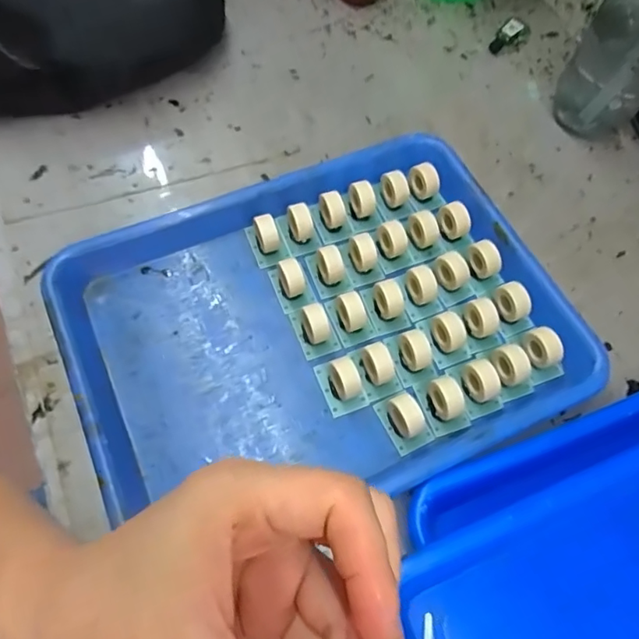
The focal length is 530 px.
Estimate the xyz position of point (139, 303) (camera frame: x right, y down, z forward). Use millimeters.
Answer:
(-131, -12, 386)

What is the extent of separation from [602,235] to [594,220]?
0.051ft

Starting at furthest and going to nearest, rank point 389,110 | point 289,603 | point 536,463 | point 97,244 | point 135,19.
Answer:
point 389,110 > point 135,19 > point 97,244 > point 536,463 > point 289,603

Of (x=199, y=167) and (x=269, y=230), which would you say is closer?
(x=269, y=230)

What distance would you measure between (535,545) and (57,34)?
498 millimetres

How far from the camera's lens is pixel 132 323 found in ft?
1.239

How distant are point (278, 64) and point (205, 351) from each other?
0.301 m

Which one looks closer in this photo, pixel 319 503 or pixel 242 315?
pixel 319 503

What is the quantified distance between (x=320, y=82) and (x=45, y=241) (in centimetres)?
28.1

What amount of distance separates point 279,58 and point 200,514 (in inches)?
18.65

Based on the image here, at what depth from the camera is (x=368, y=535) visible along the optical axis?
5.45 inches

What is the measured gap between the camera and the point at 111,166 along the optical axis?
0.442 metres

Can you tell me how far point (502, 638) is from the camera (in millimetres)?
281

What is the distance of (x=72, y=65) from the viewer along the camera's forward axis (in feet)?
1.393

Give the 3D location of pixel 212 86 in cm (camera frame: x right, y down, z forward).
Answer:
(-10.0, -21.7, 49.2)

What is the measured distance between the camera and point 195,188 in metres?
0.441

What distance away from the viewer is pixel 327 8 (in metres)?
0.542

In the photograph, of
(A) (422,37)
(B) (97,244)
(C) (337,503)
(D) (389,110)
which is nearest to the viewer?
(C) (337,503)

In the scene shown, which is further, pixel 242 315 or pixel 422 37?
pixel 422 37

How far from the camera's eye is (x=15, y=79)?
43.6cm

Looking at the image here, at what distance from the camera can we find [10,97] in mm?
442

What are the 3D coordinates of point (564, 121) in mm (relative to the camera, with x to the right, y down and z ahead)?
(235, -190, 506)

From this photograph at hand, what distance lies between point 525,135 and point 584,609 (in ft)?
1.249
